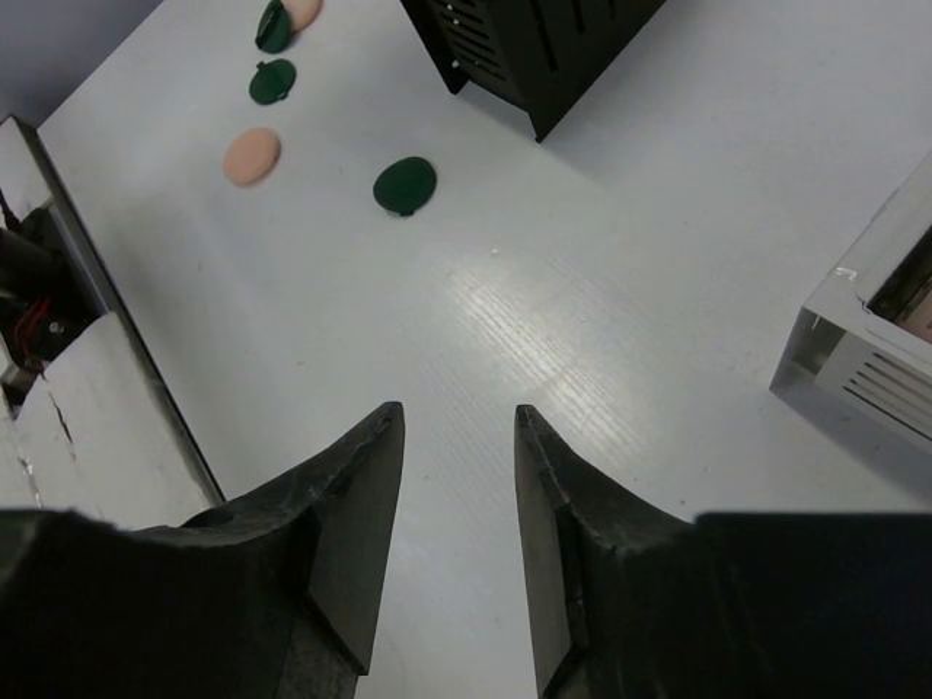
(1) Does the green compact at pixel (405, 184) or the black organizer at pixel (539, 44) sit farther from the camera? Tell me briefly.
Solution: The green compact is further away.
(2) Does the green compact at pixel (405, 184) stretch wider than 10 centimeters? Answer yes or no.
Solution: no
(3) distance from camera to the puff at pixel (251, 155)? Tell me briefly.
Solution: It's 54.8 centimeters away.
